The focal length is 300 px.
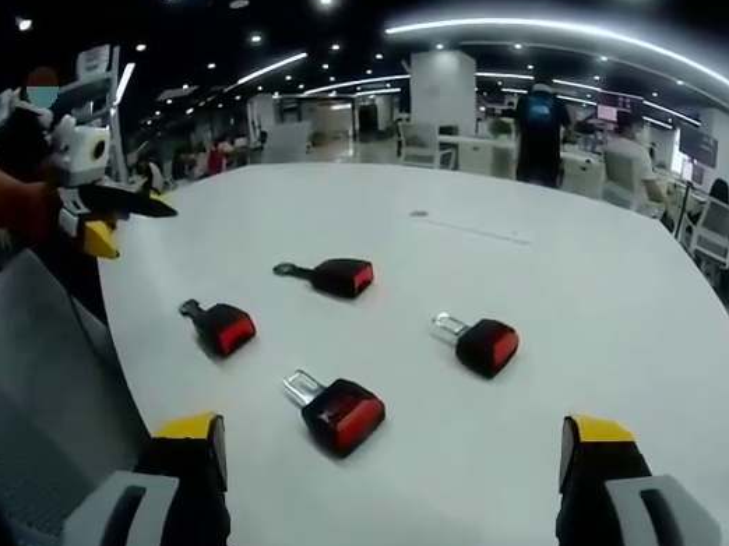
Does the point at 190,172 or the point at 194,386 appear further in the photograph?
the point at 190,172

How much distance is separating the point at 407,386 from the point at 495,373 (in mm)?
80

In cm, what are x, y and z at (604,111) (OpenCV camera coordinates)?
(263.4, -191.2, 210.9)

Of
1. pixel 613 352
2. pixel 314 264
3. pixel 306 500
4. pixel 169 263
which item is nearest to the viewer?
pixel 306 500

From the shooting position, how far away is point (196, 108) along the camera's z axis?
15.564 feet

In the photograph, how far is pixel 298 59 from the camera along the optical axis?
464.3 centimetres

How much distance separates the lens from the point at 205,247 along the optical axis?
58.4 centimetres

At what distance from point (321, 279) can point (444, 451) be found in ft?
0.842

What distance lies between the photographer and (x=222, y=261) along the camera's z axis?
0.505 metres

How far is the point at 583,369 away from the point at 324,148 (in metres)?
5.718

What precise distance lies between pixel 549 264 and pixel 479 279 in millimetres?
145

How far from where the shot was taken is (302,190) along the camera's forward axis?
967 mm

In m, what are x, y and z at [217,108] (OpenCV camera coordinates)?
(-3.139, -3.505, 4.962)

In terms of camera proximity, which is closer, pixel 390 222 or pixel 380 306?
pixel 380 306

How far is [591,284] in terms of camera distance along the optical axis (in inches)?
13.83

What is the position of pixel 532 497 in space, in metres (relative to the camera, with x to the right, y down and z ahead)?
(0.112, 0.151, 0.131)

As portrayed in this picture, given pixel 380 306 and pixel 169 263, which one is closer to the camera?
pixel 380 306

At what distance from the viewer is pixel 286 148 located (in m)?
1.700

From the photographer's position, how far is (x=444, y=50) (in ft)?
12.611

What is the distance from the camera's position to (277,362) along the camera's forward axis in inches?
10.85

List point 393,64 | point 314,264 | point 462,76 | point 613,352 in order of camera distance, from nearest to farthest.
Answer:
1. point 613,352
2. point 314,264
3. point 462,76
4. point 393,64

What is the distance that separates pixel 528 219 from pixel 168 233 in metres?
0.968

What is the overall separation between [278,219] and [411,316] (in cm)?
47.7
